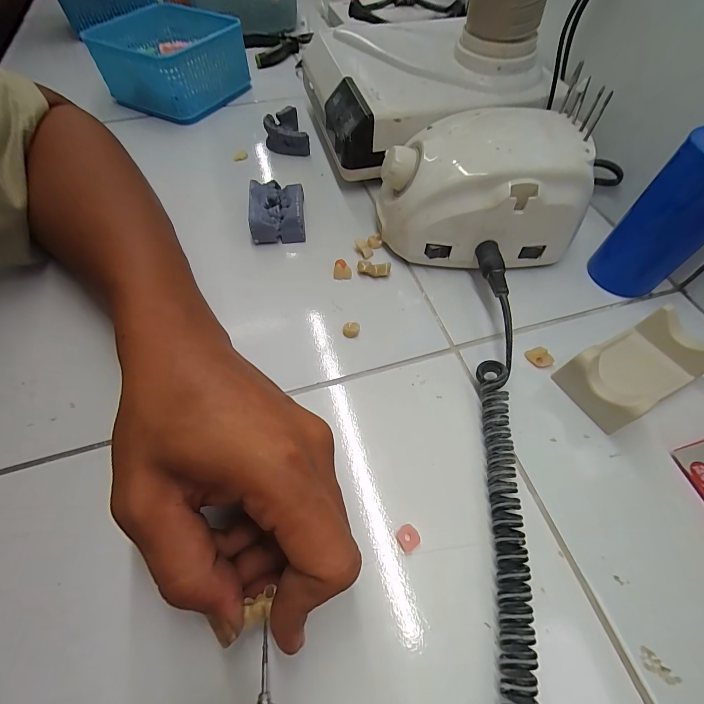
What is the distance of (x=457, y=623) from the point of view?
16.3cm

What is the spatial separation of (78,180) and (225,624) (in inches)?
10.06

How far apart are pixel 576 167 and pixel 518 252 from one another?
61mm

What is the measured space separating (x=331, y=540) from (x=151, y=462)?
2.96 inches

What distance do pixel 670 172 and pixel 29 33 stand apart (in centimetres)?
83.1

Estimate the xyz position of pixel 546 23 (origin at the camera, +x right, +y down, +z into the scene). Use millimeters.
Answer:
(156, -263, 276)

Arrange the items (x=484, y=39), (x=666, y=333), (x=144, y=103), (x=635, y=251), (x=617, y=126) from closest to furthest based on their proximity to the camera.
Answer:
(x=666, y=333) → (x=635, y=251) → (x=484, y=39) → (x=617, y=126) → (x=144, y=103)

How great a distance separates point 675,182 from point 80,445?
39.3 cm

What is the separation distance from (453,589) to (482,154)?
25.6 centimetres

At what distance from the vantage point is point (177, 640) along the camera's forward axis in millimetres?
157

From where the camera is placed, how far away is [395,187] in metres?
0.260

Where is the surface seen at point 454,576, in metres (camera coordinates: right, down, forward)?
(0.051, 0.112, 0.172)

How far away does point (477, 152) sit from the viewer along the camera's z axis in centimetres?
22.8

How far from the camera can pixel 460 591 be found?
0.169m

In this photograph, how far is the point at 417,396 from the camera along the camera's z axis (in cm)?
22.5

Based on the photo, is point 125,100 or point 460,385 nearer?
point 460,385

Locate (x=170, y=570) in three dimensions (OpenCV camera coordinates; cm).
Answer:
(-7.0, 8.4, 13.2)

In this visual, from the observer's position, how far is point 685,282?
26.3 centimetres

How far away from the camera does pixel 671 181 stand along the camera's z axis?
0.214 meters

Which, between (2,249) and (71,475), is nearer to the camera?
(71,475)

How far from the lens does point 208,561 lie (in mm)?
139

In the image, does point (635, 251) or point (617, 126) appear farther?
point (617, 126)

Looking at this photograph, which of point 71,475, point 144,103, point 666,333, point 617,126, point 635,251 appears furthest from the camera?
point 144,103
